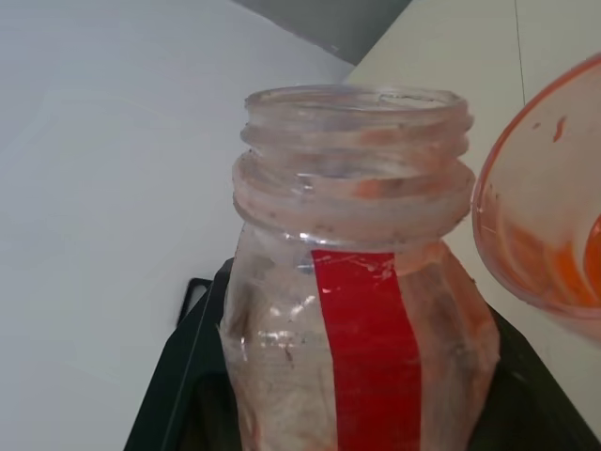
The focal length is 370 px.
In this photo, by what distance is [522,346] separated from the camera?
68mm

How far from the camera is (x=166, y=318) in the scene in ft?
1.698

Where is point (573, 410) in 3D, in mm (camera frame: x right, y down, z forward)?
(45, 30, 61)

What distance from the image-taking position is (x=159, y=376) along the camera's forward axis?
0.199 ft

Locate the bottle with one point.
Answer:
(362, 311)

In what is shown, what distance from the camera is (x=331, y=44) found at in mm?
813

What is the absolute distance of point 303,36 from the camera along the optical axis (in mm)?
802

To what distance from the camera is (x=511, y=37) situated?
355mm

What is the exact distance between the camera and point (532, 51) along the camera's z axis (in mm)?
323

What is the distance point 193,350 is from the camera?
0.063m
